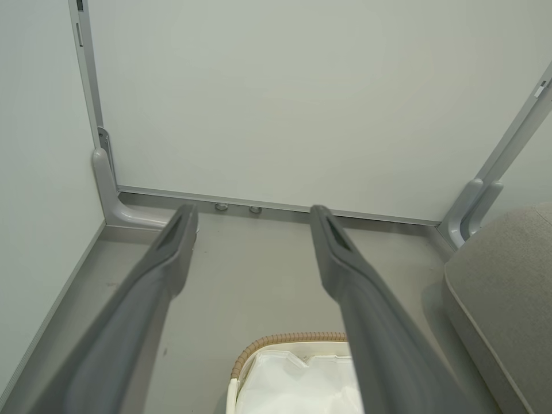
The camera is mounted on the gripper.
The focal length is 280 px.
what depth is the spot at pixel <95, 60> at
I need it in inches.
The z-distance from the camera to the spot at pixel <95, 60> is 19.7 in.
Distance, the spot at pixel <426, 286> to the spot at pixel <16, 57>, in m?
Taking depth into account, the spot at pixel <426, 286> and the spot at pixel <16, 57> are 0.926 m apart.
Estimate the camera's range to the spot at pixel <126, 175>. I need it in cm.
Looking through the camera, the spot at pixel <126, 175> is about 66.9 cm away.
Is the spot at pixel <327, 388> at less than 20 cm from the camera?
no
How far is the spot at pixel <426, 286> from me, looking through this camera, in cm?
The spot at pixel <426, 286> sits 76.6 cm from the camera.
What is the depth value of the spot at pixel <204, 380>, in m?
The spot at pixel <204, 380> sits 0.474 m from the camera.
